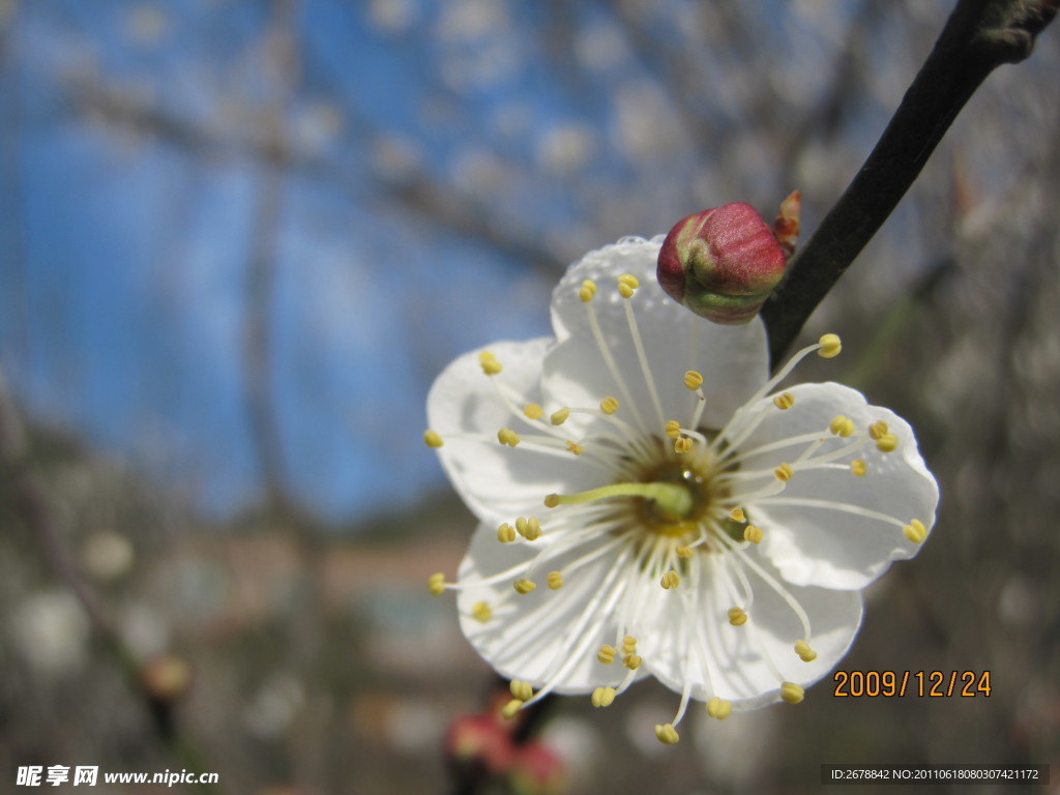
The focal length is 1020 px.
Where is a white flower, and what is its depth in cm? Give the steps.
Location: (666, 500)
Endpoints: (429, 415), (882, 572)
Size in pixels = sqrt((882 - 429)**2 + (572 - 415)**2) = 479 px
Physical size ~ 2.4 cm
Depth = focal length * physical size / size in pixels = 1020 * 2.4 / 479 = 5.1 cm
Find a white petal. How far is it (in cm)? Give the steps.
Location: (744, 647)
Endpoints: (638, 645), (856, 629)
Size in pixels = sqrt((856 - 638)**2 + (645 - 629)**2) = 219 px
Physical size ~ 1.0 cm
Depth = focal length * physical size / size in pixels = 1020 * 1.0 / 219 = 4.7 cm
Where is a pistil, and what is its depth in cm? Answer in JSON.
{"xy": [653, 492], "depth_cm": 5.1}
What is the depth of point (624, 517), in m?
0.055
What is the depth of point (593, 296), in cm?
5.0
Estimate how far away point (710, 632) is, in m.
0.050
